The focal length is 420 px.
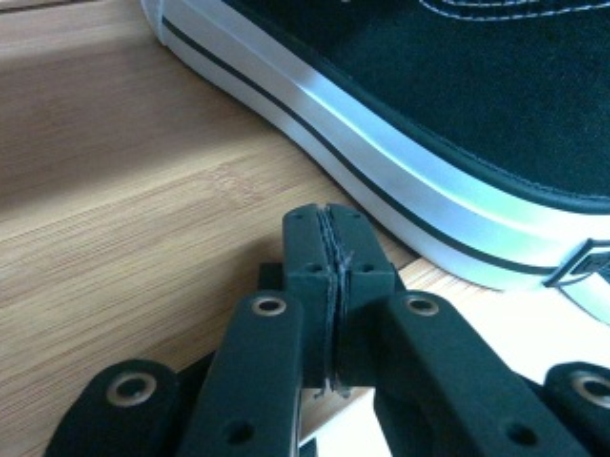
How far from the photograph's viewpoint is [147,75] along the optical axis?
16.2 centimetres

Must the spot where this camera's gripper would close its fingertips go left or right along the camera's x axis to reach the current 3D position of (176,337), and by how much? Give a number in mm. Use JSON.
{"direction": "left", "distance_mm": 34}

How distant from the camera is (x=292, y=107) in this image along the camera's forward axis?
13.0cm

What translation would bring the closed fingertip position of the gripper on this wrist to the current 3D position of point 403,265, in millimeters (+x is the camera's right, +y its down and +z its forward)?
(24, 3, 4)

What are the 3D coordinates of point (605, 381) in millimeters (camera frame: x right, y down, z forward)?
(40, 20, 57)

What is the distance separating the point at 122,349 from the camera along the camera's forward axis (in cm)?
9.3

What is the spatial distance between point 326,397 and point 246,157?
85 mm

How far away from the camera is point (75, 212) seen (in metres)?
0.12

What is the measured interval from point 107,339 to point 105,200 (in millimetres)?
44

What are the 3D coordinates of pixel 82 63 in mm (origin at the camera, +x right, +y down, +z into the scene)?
(-89, -66, 160)

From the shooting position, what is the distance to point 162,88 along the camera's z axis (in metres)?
0.16

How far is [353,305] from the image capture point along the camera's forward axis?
77 millimetres

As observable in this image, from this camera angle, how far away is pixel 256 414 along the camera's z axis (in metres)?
0.05

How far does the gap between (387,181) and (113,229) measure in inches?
3.02

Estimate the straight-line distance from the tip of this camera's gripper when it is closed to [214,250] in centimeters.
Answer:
2.9

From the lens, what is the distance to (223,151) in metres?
0.14

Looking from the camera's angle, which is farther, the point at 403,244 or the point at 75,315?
the point at 403,244

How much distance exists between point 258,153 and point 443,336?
0.10m

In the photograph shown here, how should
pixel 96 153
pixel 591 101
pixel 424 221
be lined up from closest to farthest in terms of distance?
pixel 591 101
pixel 424 221
pixel 96 153

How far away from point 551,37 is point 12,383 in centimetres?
13.1

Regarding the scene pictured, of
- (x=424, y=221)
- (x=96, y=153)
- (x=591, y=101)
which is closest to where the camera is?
(x=591, y=101)

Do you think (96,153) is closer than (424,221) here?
No

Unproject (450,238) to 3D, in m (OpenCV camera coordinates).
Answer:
(0.037, 0.003, 0.107)

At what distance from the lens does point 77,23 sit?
178 millimetres

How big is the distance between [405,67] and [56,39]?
0.15 m

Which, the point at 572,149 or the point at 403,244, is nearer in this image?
the point at 572,149

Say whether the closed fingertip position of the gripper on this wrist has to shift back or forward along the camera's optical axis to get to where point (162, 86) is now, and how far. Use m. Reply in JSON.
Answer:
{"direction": "forward", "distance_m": 0.044}
